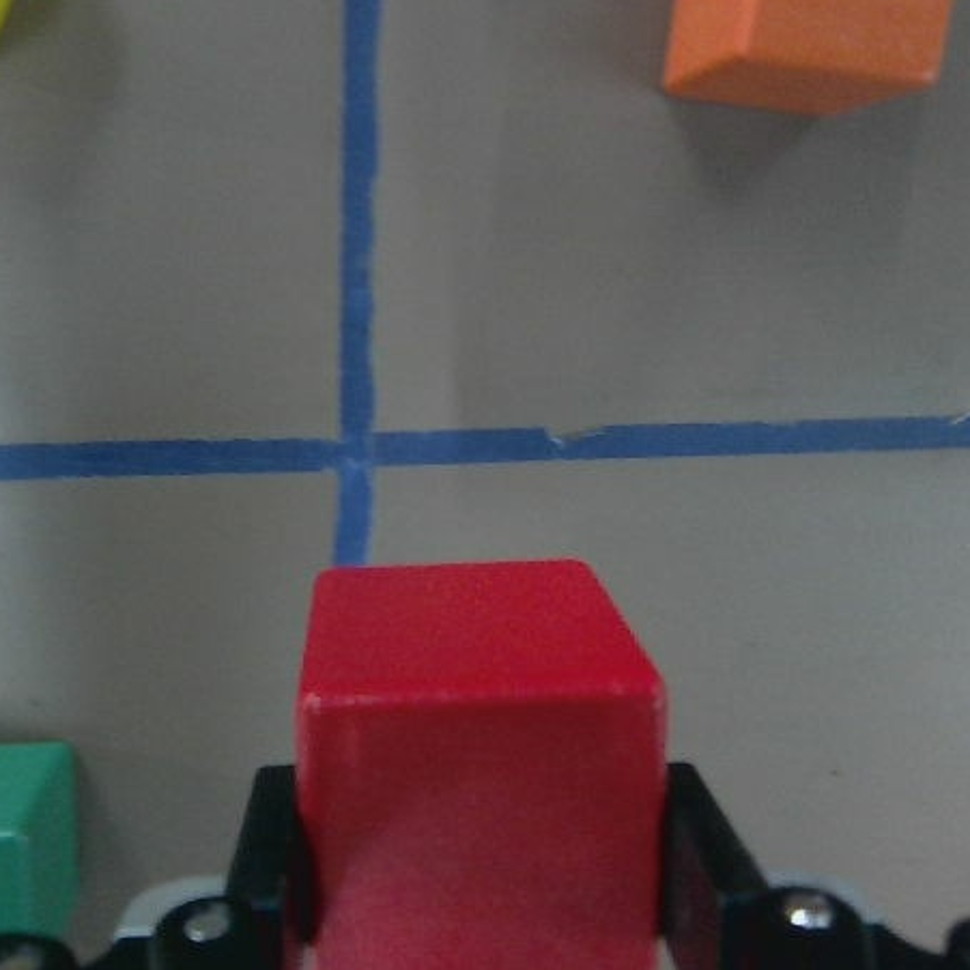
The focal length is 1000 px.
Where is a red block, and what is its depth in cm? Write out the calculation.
Position in the image: (482, 704)
Opposite edges: (297, 767), (663, 767)
Apparent span = 663 - 297 = 366 px
Actual span ≈ 4.9 cm
Depth = focal length * actual span / apparent span = 1000 * 4.9 / 366 = 13.4 cm
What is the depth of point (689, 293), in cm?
28.2
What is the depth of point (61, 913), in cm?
26.8
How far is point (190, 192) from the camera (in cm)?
26.2
